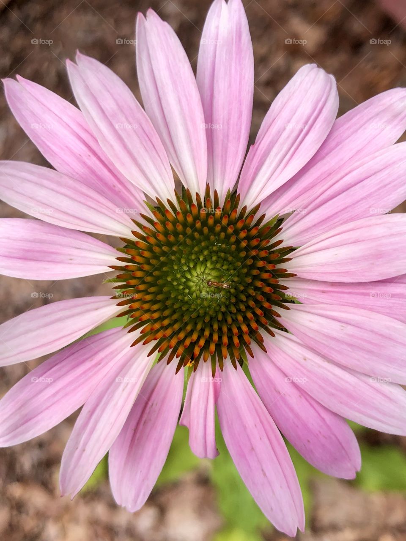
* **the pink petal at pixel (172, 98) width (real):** 1cm.
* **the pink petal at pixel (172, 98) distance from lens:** 11cm.
